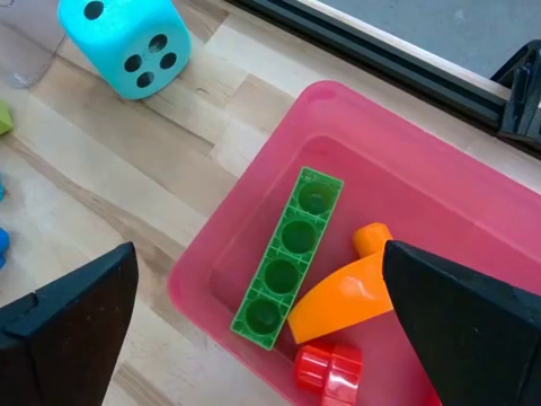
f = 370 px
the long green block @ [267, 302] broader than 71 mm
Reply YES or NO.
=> NO.
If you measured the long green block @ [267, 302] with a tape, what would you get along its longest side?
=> I make the long green block @ [267, 302] about 126 mm.
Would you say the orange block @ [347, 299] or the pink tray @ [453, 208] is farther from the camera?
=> The pink tray, by depth.
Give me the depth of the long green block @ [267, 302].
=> Looks like 252 mm.
